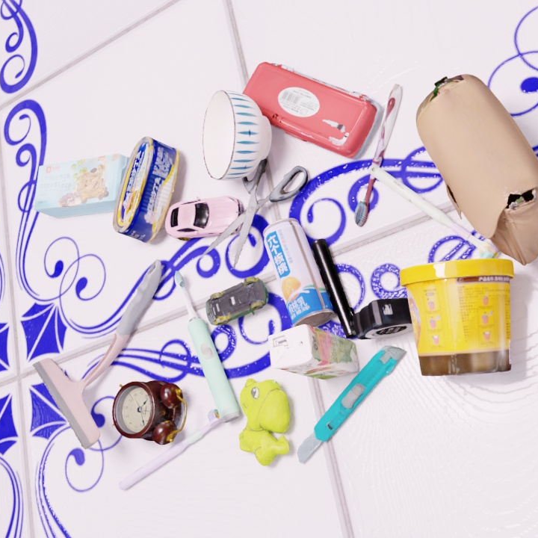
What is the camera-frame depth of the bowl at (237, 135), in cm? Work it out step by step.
Edge pixels: (233, 91), (233, 179)
Real span across the line of sight ~ 11.6 cm
Span in pixels = 179 - 91 = 88 px
Focal length ~ 690 px
Depth = focal length * real span / span in pixels = 690 * 11.6 / 88 = 91.0 cm
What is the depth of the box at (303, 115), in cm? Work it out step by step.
Edge pixels: (247, 82), (373, 131)
Real span across the line of sight ~ 18.0 cm
Span in pixels = sqrt((373 - 247)**2 + (131 - 82)**2) = 135 px
Depth = focal length * real span / span in pixels = 690 * 18.0 / 135 = 92.0 cm
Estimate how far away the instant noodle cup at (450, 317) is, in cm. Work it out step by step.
Edge pixels: (456, 260), (456, 374)
Real span across the line of sight ~ 12.0 cm
Span in pixels = 374 - 260 = 114 px
Depth = focal length * real span / span in pixels = 690 * 12.0 / 114 = 72.6 cm
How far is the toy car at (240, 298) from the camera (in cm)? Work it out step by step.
Edge pixels: (207, 315), (266, 287)
Real span across the line of sight ~ 8.6 cm
Span in pixels = sqrt((266 - 207)**2 + (315 - 287)**2) = 65 px
Depth = focal length * real span / span in pixels = 690 * 8.6 / 65 = 91.3 cm
